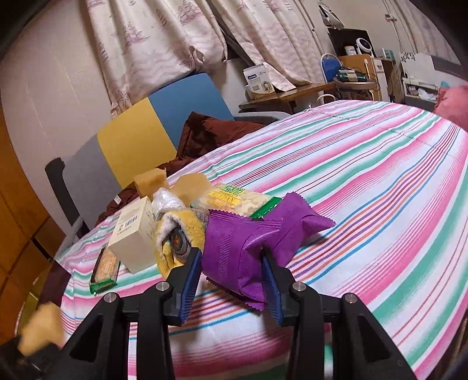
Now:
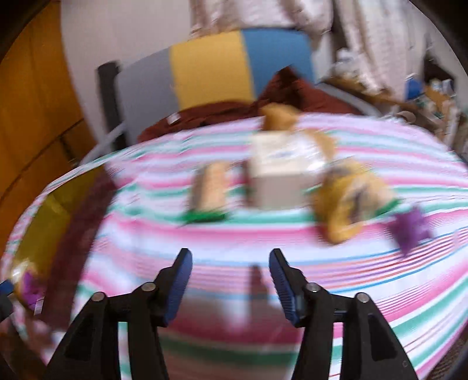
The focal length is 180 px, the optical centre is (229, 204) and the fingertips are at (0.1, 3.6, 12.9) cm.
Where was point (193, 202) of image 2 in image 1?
[92, 279]
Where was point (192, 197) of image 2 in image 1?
[93, 275]
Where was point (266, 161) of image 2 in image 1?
[118, 232]
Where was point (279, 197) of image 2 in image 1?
[136, 257]
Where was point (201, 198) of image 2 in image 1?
[95, 275]
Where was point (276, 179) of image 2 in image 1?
[122, 245]
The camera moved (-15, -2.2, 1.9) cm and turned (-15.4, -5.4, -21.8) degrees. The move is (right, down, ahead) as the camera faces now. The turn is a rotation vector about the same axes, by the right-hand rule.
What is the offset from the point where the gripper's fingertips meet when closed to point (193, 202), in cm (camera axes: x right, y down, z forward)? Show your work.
Same point in image 1: (92, 279)
Lens distortion: too large to triangulate
Depth ≈ 19.2 cm
Right of the camera = (x - centre x) × depth / focal length = (193 - 229) × 19.2 / 180 = -3.8 cm
Down from the camera = (y - centre y) × depth / focal length = (202 - 204) × 19.2 / 180 = -0.2 cm
From the fingertips = (right, down, depth) - fingertips = (-3.8, -0.2, 19.2) - (0.1, 3.6, 12.9) = (-3.9, -3.8, 6.3) cm
If I closed now, would that point be between the fingertips? no
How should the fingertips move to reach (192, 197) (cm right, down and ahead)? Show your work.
Same point in image 1: (93, 275)
Lens distortion: too large to triangulate
Depth ≈ 19.9 cm
Right of the camera = (x - centre x) × depth / focal length = (192 - 229) × 19.9 / 180 = -4.1 cm
Down from the camera = (y - centre y) × depth / focal length = (197 - 204) × 19.9 / 180 = -0.8 cm
From the fingertips = (right, down, depth) - fingertips = (-4.1, -0.8, 19.9) - (0.1, 3.6, 12.9) = (-4.2, -4.4, 7.0) cm
If I closed now, would that point be between the fingertips? no
